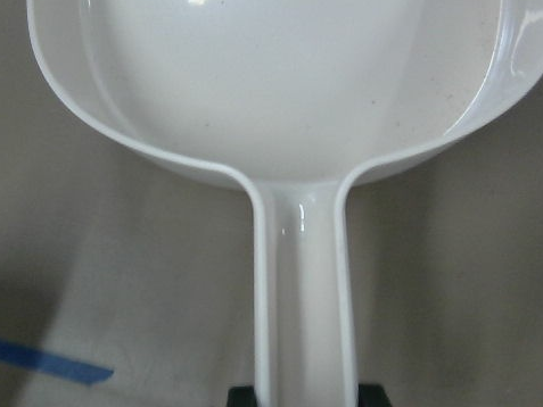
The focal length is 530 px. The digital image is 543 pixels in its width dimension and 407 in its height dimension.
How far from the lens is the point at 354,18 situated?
0.896 ft

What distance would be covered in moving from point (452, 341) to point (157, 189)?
0.171 meters

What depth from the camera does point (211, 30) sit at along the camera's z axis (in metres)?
0.273

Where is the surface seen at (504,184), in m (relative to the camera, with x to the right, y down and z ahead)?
(0.122, -0.010, 0.280)

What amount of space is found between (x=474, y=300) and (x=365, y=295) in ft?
0.180

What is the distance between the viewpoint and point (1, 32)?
1.001 ft

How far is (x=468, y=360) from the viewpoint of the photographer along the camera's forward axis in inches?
10.40

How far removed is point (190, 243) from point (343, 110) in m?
0.103

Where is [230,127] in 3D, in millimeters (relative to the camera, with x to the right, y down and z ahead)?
(-20, -37, 262)

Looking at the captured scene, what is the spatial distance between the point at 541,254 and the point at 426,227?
0.060m

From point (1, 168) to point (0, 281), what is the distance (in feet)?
0.202

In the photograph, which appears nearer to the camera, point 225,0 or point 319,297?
point 319,297

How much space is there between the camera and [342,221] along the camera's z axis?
0.566 ft

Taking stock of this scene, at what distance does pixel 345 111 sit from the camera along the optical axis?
0.265 meters

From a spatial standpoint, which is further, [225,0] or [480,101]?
[225,0]

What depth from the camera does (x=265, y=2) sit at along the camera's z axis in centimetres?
27.5

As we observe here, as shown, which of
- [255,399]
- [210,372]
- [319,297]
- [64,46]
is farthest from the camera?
[210,372]

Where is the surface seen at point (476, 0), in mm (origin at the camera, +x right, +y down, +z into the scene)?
(99, -98, 261)

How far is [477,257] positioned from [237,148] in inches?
5.33

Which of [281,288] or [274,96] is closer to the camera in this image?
[281,288]

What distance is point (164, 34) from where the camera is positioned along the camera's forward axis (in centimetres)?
27.0

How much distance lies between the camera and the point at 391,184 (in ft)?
0.927

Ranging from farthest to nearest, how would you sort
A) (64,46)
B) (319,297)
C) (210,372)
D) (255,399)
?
(210,372) > (64,46) > (319,297) > (255,399)
